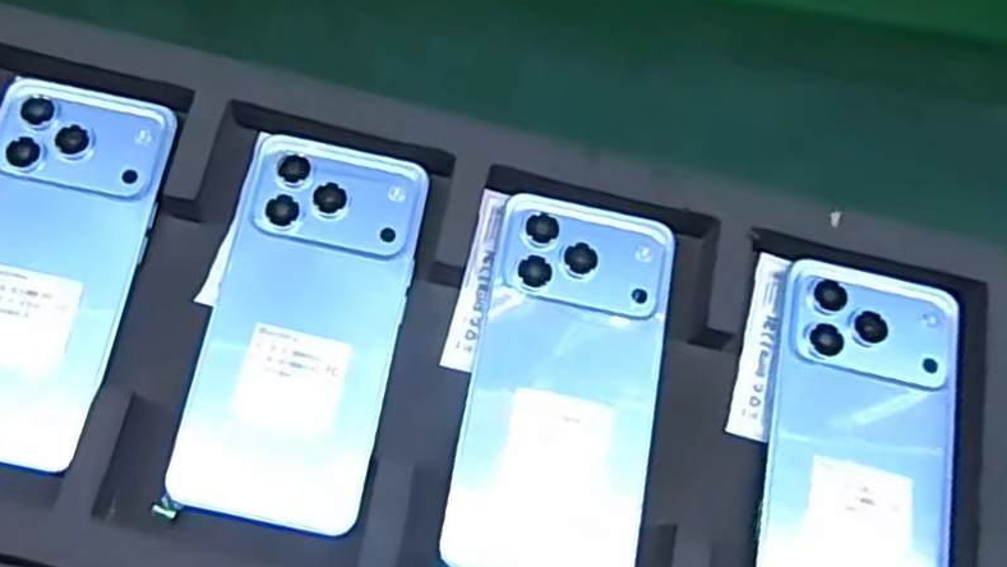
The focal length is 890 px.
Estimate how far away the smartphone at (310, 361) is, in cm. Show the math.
Edges: (344, 147), (256, 524)
Real size across the line of sight: about 15.9 cm
Size in the image = sqrt((344 - 256)^2 + (524 - 147)^2) = 387 px
Depth = focal length * real size / size in the image = 890 * 15.9 / 387 = 36.6 cm
